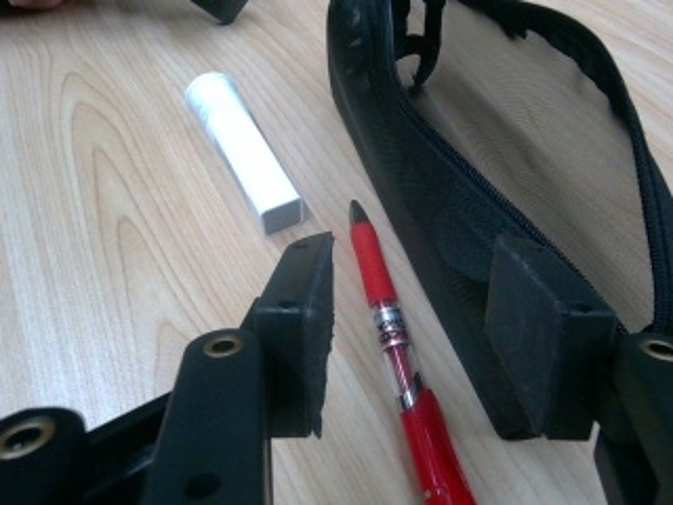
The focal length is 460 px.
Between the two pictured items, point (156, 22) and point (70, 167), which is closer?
point (70, 167)

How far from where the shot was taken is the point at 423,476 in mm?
146

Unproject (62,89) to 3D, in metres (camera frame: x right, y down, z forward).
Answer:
(-0.151, -0.090, 0.261)

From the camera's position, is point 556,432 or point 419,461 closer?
point 556,432

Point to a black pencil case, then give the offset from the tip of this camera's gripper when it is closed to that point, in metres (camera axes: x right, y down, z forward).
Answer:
[510, 179], offset (0.073, -0.044, 0.119)

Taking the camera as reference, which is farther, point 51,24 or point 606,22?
point 606,22

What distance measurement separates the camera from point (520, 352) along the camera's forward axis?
0.085 m

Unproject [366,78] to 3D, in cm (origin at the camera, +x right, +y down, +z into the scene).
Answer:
(1.2, -6.7, 17.6)

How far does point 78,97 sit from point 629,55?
347 mm

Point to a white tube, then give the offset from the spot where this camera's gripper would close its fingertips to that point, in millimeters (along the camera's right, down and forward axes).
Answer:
(242, 152), offset (-58, -51, 96)

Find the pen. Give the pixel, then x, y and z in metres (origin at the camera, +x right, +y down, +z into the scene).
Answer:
(400, 348), at (0.024, 0.036, 0.170)

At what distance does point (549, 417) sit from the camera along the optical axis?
0.249 ft

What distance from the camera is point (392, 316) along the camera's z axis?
17.5cm

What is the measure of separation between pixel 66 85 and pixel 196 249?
0.464ft

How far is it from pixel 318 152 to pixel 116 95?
11.9 cm

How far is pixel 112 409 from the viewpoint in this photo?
0.540ft

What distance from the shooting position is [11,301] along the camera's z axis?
18.8 cm

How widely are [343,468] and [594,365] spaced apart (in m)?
0.106

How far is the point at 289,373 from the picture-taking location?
0.249ft

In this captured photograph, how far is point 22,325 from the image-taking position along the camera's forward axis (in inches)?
7.17
